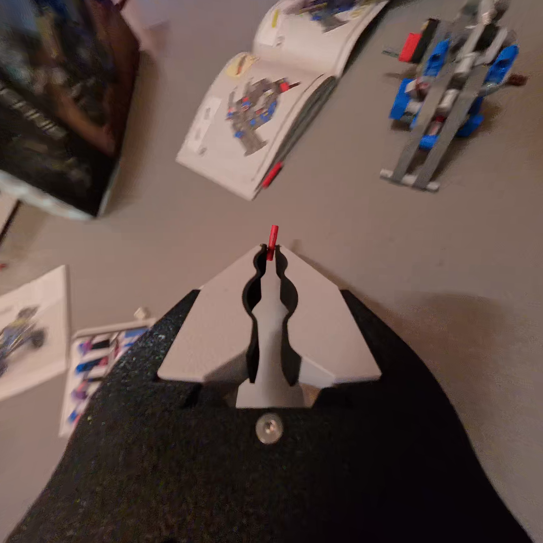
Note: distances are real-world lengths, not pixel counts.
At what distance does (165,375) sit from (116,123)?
30.9cm

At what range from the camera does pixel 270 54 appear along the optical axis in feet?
0.751

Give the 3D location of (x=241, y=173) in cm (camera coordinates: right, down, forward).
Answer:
(-2.7, -8.7, 20.3)

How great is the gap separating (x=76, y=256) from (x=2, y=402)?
0.477 ft

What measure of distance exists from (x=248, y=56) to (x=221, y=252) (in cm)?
19.8

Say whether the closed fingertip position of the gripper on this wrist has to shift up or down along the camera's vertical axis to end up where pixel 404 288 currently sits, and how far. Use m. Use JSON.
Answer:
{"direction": "down", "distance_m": 0.026}

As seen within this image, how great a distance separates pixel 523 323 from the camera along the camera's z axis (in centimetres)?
12.9

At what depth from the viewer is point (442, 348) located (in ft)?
0.447

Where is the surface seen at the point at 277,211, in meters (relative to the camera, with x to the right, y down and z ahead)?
(0.005, -0.050, 0.190)

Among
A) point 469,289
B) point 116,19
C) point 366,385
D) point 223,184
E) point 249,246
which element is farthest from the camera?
point 116,19

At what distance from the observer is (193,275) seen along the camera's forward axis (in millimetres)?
194

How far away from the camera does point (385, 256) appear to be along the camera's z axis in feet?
0.520

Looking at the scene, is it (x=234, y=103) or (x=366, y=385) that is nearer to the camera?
(x=366, y=385)

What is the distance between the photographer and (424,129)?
14.2 centimetres

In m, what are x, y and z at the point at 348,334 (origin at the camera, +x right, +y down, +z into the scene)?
(0.026, 0.021, 0.077)

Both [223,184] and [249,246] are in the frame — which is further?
[223,184]

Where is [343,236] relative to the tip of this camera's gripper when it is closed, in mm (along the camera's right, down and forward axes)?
(54, -12, 17)

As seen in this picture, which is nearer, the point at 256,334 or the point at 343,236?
the point at 256,334

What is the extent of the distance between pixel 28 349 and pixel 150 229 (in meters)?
0.162

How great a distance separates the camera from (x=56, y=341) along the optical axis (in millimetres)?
211

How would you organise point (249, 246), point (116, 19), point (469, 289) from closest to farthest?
point (469, 289) → point (249, 246) → point (116, 19)

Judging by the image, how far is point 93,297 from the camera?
0.215 meters

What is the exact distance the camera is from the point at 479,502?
0.141ft

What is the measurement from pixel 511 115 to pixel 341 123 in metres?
0.116

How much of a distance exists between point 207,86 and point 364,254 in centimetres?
25.3

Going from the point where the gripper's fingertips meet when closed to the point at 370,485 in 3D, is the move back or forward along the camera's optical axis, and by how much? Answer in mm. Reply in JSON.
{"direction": "back", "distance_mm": 110}

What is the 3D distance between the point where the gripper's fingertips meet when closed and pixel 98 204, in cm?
20.7
